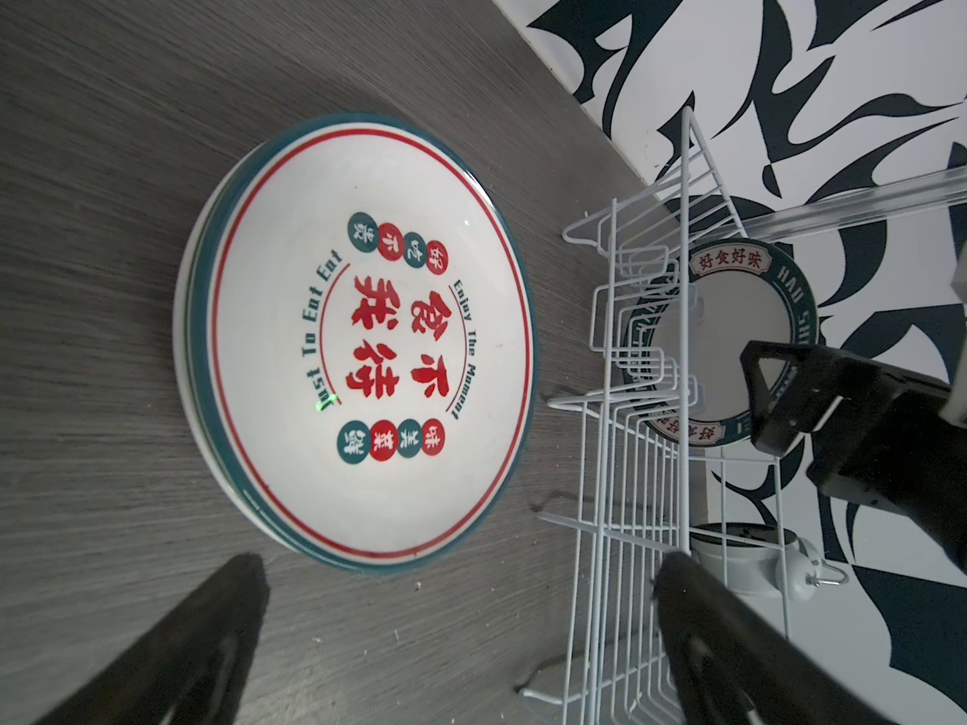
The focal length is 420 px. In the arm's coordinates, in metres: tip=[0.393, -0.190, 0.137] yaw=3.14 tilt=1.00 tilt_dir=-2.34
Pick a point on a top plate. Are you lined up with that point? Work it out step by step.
Top plate: pixel (358, 315)
Where the gripper would land if lowered straight down: (452, 579)
Gap right in the picture ≈ 0.042 m, after correcting for the viewing angle (in raw pixels, the point is left of the landing spot)
Gap up in the picture ≈ 0.082 m
Picture right, in the arm's axes = (cos(yaw), sin(yaw)) = (cos(3.14), sin(3.14)) = (-1.000, 0.002)
Picture up, in the arm's axes = (-sin(yaw), cos(yaw)) = (-0.002, -1.000)
Move = gap right × picture right + gap up × picture up = 0.042 × (-1.000, 0.002) + 0.082 × (-0.002, -1.000) = (-0.042, -0.082) m
Target = tip + move = (0.393, -0.190) + (-0.042, -0.082) = (0.351, -0.272) m
Distance to move = √((-0.042)² + (-0.082)²) = 0.092 m
Lined up (within 0.02 m)? 0.092 ≥ 0.02, so no
